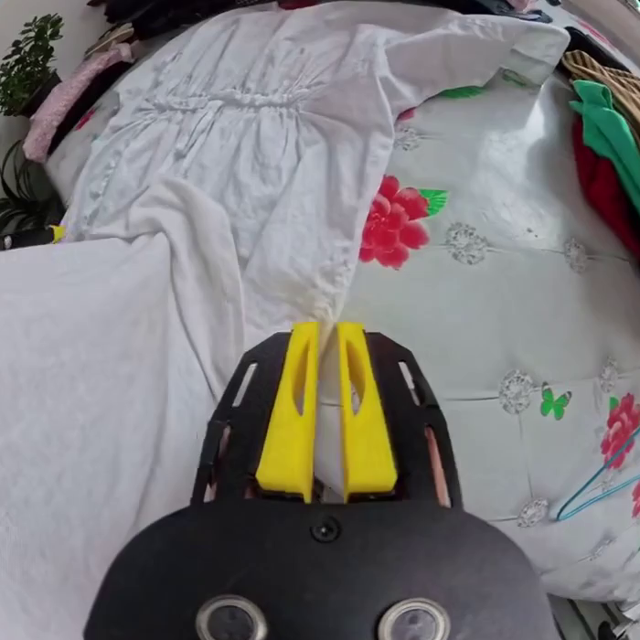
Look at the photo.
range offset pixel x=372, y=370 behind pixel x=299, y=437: 0.020 m.
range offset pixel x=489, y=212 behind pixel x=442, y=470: 0.093 m.
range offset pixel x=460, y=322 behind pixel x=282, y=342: 0.045 m.
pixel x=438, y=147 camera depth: 0.163 m.
